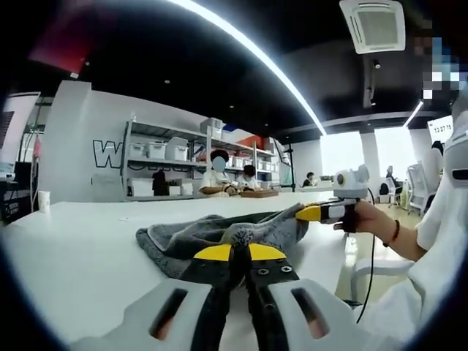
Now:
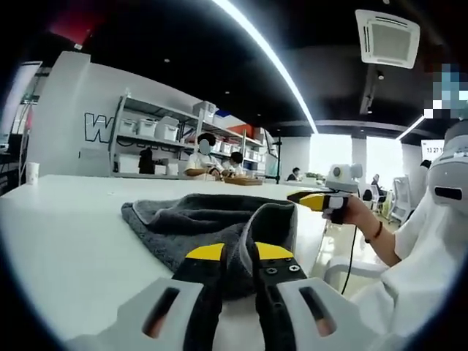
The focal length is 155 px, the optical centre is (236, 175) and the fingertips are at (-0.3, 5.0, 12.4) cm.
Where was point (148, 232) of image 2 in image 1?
[164, 257]
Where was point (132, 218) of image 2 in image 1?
[148, 244]
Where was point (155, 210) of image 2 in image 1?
[170, 234]
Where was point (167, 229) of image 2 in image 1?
[183, 254]
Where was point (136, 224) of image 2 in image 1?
[152, 250]
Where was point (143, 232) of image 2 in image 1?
[159, 257]
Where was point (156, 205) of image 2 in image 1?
[172, 229]
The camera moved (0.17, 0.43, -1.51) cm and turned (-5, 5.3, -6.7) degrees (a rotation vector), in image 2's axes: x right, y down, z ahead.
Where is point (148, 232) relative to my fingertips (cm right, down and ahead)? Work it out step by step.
Same point in image 1: (164, 257)
Lens distortion: too large to triangulate
Depth ~ 19.5 cm
Right of the camera ~ -13.4 cm
Down from the camera ~ 8.6 cm
Offset = (right, down, depth) - fingertips = (-13.4, 8.6, 19.5) - (-0.3, 5.0, 12.4) = (-13.1, 3.6, 7.1) cm
Would the fingertips close on that exact spot? no
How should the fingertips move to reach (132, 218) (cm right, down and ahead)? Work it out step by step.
Same point in image 1: (148, 244)
Lens distortion: too large to triangulate
Depth ~ 23.1 cm
Right of the camera ~ -19.2 cm
Down from the camera ~ 8.0 cm
Offset = (right, down, depth) - fingertips = (-19.2, 8.0, 23.1) - (-0.3, 5.0, 12.4) = (-18.9, 3.0, 10.7) cm
Would the fingertips close on that exact spot? no
